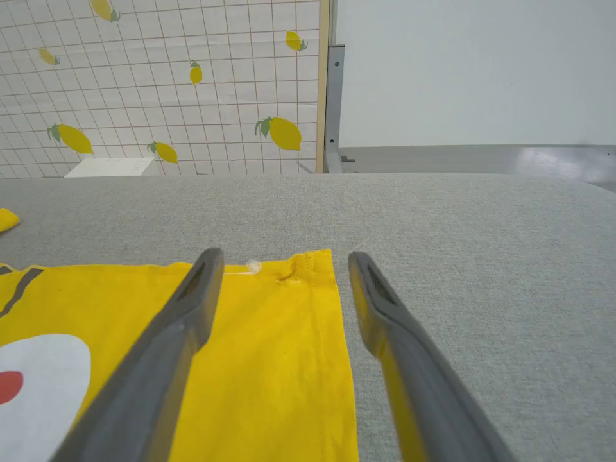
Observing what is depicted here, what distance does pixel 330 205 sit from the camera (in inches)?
12.00

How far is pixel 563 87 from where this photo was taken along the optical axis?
0.93 m

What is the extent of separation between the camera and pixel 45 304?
7.62 inches

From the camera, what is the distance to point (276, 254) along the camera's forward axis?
0.796 feet

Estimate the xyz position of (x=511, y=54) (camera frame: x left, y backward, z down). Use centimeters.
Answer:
(-53.0, -86.6, -46.0)

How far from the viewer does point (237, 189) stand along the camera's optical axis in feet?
1.08

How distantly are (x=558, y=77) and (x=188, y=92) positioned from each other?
0.98 meters

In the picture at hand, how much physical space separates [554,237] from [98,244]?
0.38m

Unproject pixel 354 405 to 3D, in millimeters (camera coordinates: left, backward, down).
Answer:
(-23, -158, 86)

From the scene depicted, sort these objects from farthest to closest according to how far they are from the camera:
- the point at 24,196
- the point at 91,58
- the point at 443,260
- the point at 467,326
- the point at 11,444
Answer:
the point at 91,58 > the point at 24,196 > the point at 443,260 > the point at 467,326 > the point at 11,444

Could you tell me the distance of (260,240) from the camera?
25.7cm

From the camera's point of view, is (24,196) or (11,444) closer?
(11,444)

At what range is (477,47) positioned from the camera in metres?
0.85

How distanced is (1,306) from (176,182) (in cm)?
20.0

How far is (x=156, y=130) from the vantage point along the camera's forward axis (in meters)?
0.81

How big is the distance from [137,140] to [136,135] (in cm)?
1.5

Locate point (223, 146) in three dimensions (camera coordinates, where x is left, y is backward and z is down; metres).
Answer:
(0.227, -0.841, -0.228)

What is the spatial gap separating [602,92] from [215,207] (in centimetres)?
116.9

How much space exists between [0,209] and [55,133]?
716 mm

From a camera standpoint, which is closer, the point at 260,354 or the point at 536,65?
the point at 260,354

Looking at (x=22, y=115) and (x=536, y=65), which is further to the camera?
(x=536, y=65)

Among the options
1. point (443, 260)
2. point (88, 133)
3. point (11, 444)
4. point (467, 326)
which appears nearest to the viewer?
point (11, 444)

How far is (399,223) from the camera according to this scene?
0.924ft
